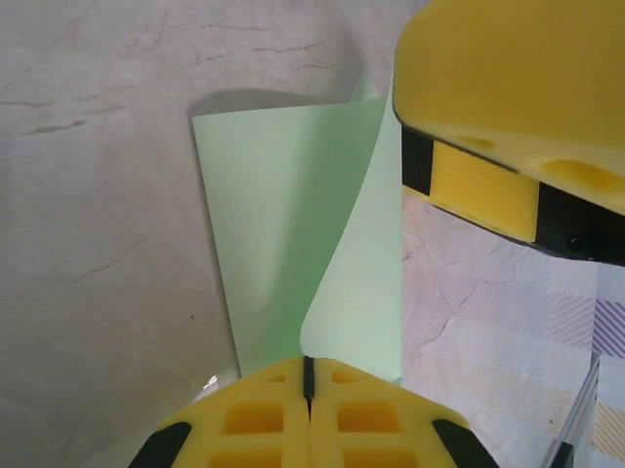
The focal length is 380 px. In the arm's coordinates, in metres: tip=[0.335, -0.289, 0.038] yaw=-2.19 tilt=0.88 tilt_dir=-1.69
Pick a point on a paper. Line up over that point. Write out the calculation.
Paper: pixel (283, 224)
Spot straight below the gripper: (268, 362)
Gap right in the picture ≈ 0.004 m
Gap up in the picture ≈ 0.038 m
Picture right, in the arm's axes = (cos(yaw), sin(yaw)) = (cos(-2.19), sin(-2.19)) = (-0.580, -0.814)
Picture up, in the arm's axes = (-sin(yaw), cos(yaw)) = (0.814, -0.580)
Move = gap right × picture right + gap up × picture up = 0.004 × (-0.580, -0.814) + 0.038 × (0.814, -0.580) = (0.029, -0.025) m
New position = tip + move = (0.335, -0.289) + (0.029, -0.025) = (0.364, -0.314) m
Distance to move = √(0.029² + (-0.025)²) = 0.038 m
Lined up before moving (within 0.02 m)? 0.038 ≥ 0.02, so no
